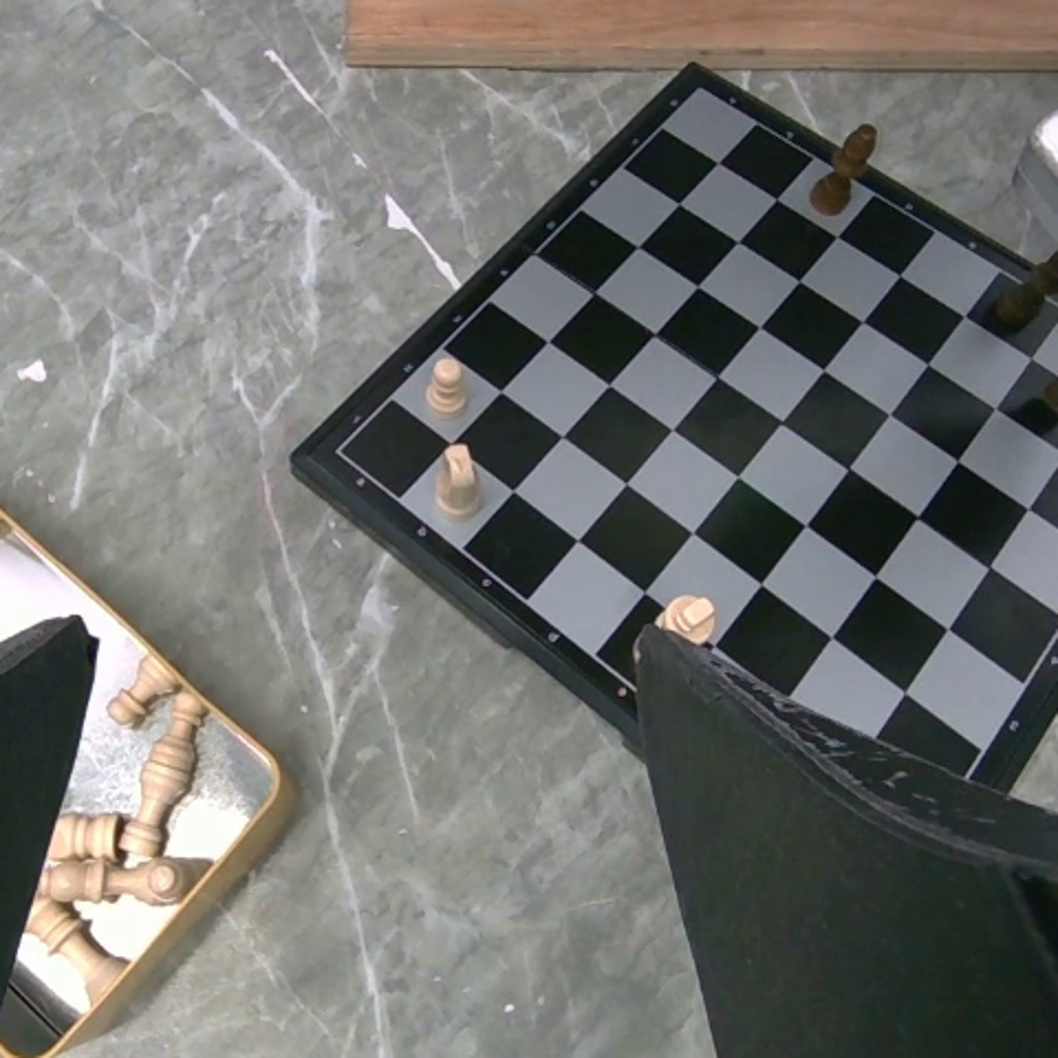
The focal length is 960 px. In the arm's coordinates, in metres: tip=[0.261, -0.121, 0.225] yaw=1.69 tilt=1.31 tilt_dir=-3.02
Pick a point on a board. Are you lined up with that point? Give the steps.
Board: pixel (761, 430)
Spot straight below the gripper: (381, 823)
Gap right in the picture ≈ 0.150 m
Gap up in the picture ≈ 0.152 m
Picture right, in the arm's axes = (cos(yaw), sin(yaw)) = (cos(1.69), sin(1.69)) = (-0.119, 0.993)
Picture up, in the arm's axes = (-sin(yaw), cos(yaw)) = (-0.993, -0.119)
Move = gap right × picture right + gap up × picture up = 0.150 × (-0.119, 0.993) + 0.152 × (-0.993, -0.119) = (-0.169, 0.131) m
New position = tip + move = (0.261, -0.121) + (-0.169, 0.131) = (0.092, 0.010) m
Distance to move = √((-0.169)² + 0.131²) = 0.214 m
Lined up (within 0.02 m)? 0.214 ≥ 0.02, so no
